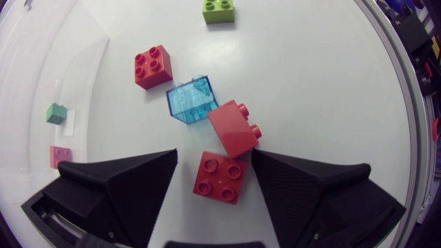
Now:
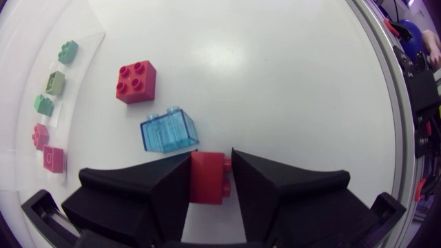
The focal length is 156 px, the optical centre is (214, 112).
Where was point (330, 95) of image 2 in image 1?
[330, 49]
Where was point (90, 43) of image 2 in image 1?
[95, 50]
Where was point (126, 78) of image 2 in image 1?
[142, 63]
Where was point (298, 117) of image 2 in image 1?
[307, 70]
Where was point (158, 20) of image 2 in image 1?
[160, 15]
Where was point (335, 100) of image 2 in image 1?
[336, 53]
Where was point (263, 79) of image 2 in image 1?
[268, 44]
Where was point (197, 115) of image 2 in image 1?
[216, 83]
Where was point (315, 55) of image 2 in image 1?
[308, 19]
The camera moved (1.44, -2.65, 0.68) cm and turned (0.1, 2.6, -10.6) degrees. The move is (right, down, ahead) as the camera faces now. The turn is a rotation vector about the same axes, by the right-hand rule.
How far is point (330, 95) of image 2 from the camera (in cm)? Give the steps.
In image 1: (330, 49)
Lens distortion: too large to triangulate
Depth by eye ≈ 12.1 cm
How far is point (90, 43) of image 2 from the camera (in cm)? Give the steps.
In image 1: (95, 50)
Lens distortion: too large to triangulate
Depth by eye ≈ 16.9 cm
